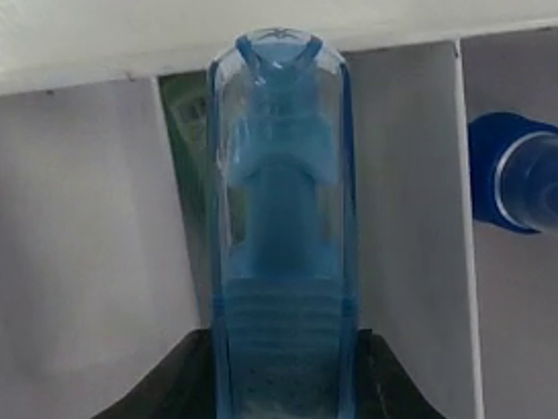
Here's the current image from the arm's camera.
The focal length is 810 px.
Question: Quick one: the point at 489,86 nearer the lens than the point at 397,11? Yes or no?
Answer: Yes

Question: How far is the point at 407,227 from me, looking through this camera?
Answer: About 16.5 cm.

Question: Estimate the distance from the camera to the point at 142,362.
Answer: Estimated at 25.0 cm.

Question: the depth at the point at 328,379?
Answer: That's 13.5 cm.

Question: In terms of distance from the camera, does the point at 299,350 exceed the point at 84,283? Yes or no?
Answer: No

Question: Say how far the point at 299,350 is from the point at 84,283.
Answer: Estimated: 12.4 cm.

